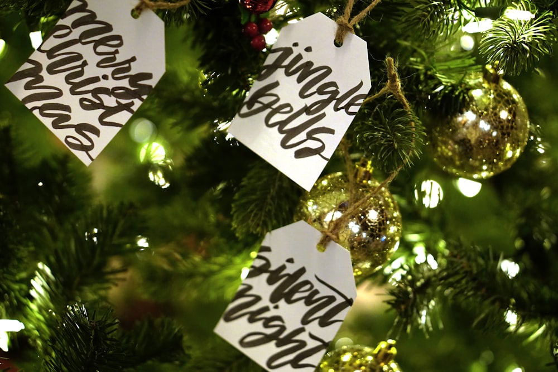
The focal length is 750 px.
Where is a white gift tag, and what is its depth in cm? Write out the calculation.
Pixel: (303, 98)
Opposite edges: (275, 167), (335, 23)
Span in pixels = sqrt((335 - 275)**2 + (167 - 23)**2) = 156 px
Real span ~ 7.6 cm
Depth = focal length * real span / span in pixels = 750 * 7.6 / 156 = 36.5 cm
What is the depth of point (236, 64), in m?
0.42
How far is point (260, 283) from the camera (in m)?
0.37
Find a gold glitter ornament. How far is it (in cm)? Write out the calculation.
Pixel: (362, 223)
Opposite edges: (318, 180), (391, 254)
Span in pixels = sqrt((391 - 318)**2 + (254 - 180)**2) = 104 px
Real span ~ 5.6 cm
Depth = focal length * real span / span in pixels = 750 * 5.6 / 104 = 40.4 cm
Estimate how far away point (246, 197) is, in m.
0.43
